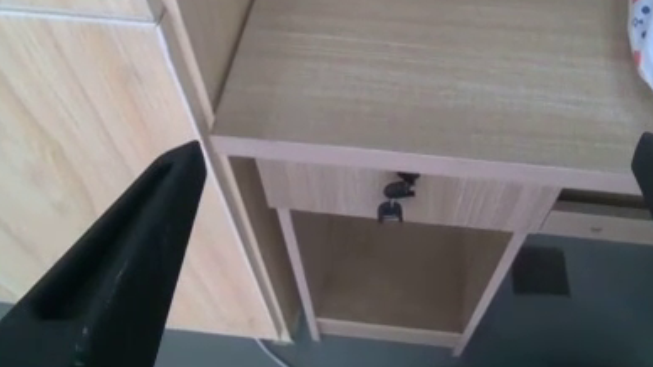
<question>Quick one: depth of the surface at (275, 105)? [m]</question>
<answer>Approximately 0.497 m</answer>
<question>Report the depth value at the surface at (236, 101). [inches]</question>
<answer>Approximately 19.7 in</answer>
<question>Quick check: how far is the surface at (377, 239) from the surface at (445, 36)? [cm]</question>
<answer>Approximately 59.3 cm</answer>
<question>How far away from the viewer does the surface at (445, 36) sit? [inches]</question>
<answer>Approximately 21.2 in</answer>
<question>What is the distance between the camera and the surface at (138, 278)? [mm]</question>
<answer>Approximately 96 mm</answer>
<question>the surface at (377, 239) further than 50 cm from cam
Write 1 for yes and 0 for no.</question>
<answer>1</answer>
